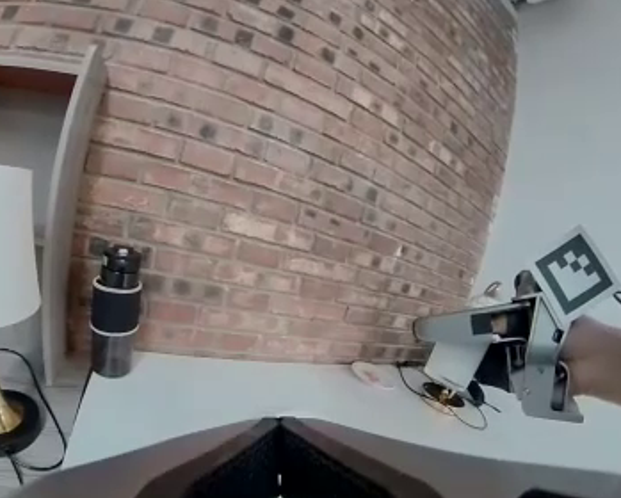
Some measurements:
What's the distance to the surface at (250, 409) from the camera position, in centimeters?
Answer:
about 47.0 cm
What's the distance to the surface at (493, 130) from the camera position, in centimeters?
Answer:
about 101.5 cm
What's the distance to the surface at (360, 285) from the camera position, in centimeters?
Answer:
about 79.8 cm
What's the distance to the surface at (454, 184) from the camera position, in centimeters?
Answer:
about 92.9 cm
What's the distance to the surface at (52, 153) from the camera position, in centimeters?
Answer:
about 37.6 cm
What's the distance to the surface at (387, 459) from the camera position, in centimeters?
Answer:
about 6.6 cm
